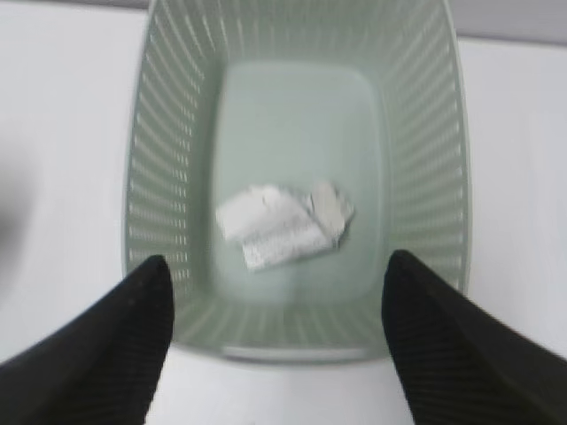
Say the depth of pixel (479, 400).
3 in.
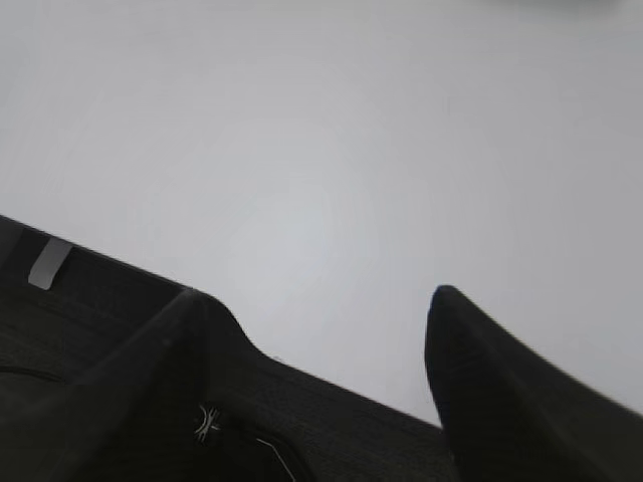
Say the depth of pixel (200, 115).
16 in.
